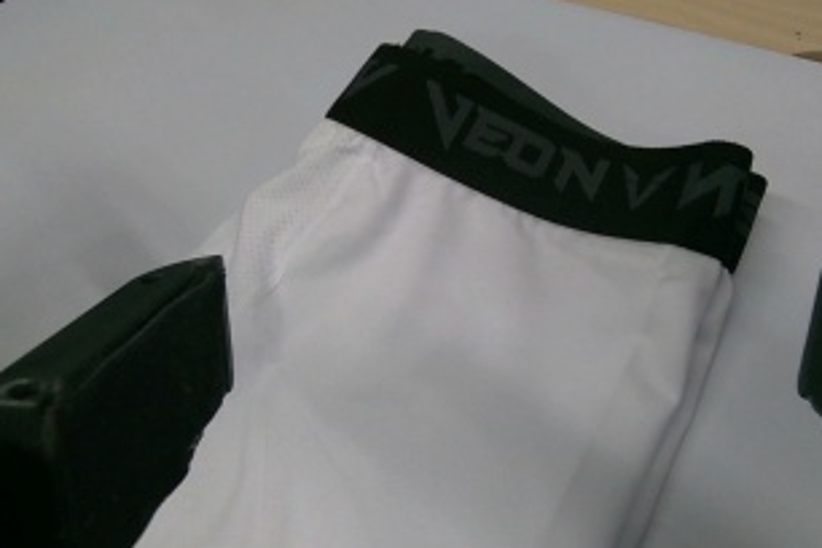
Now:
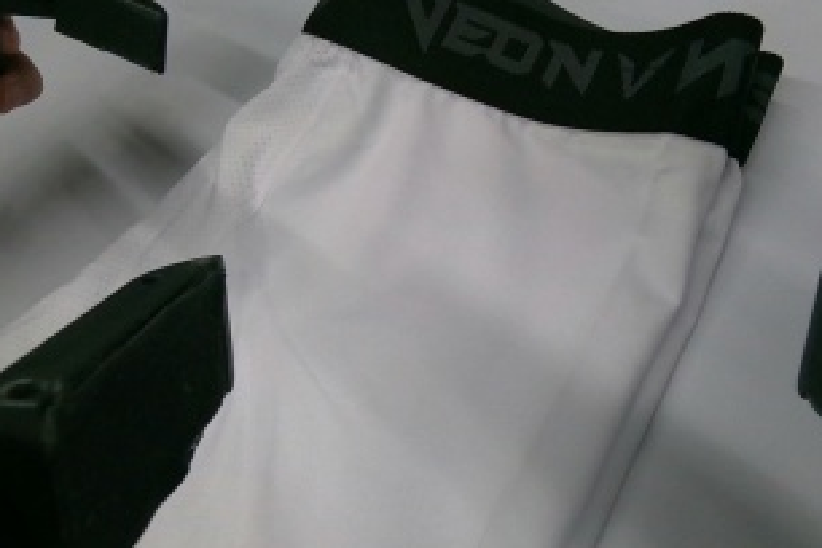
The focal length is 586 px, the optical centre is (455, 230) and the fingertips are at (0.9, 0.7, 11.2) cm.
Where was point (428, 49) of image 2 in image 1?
[450, 147]
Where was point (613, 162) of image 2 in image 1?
[619, 266]
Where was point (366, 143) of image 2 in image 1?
[387, 230]
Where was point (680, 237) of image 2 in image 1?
[680, 340]
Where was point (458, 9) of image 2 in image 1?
[479, 113]
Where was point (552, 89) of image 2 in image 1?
[563, 194]
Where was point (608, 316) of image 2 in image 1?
[614, 411]
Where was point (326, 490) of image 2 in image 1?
out of view
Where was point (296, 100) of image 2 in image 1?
[319, 183]
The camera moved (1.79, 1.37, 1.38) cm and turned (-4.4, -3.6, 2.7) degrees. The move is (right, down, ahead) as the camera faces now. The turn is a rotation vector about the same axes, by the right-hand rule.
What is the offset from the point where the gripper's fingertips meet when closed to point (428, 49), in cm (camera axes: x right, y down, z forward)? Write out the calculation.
Same point in image 1: (450, 147)
Lens distortion: small
Without the rotation = (450, 147) rotated by (4.4, 3.6, -2.7) degrees = (482, 100)
Shift in x = 482 − 428 = 54 px
Pixels from centre = 482 − 455 = 27 px
Depth = (focal length × move right − pixels from centre × move ahead) ÷ shift = (586 × 1.79 − 27 × 1.38) ÷ 54 = (1048.94 − 37.26) ÷ 54 = 1011.68 ÷ 54 = 18.7 cm
Right of the camera = (x − centre x) × depth ÷ focal length = (428 − 455) × 18.7 ÷ 586 = -0.9 cm
Down from the camera = (y − centre y) × depth ÷ focal length = (49 − 230) × 18.7 ÷ 586 = -5.8 cm
From the fingertips = (right, down, depth) − fingertips = (-0.9, -5.8, 18.7) − (0.9, 0.7, 11.2) = (-1.8, -6.5, 7.5) cm
Between the fingers? no
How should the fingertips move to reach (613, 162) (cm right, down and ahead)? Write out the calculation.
Same point in image 1: (619, 266)
Lens distortion: small
Without the rotation = (619, 266) rotated by (4.4, 3.6, -2.7) degrees = (660, 212)
Shift in y = 212 − 162 = 50 px
Pixels from centre = 212 − 230 = -18 px
Depth = (focal length × move down − pixels from centre × move ahead) ÷ shift = (586 × 1.37 − (-18) × 1.38) ÷ 50 = (802.82 − (-24.84)) ÷ 50 = 827.66 ÷ 50 = 16.6 cm
Right of the camera = (x − centre x) × depth ÷ focal length = (613 − 455) × 16.6 ÷ 586 = 4.5 cm
Down from the camera = (y − centre y) × depth ÷ focal length = (162 − 230) × 16.6 ÷ 586 = -1.9 cm
From the fingertips = (right, down, depth) − fingertips = (4.5, -1.9, 16.6) − (0.9, 0.7, 11.2) = (3.6, -2.6, 5.4) cm
Between the fingers? no
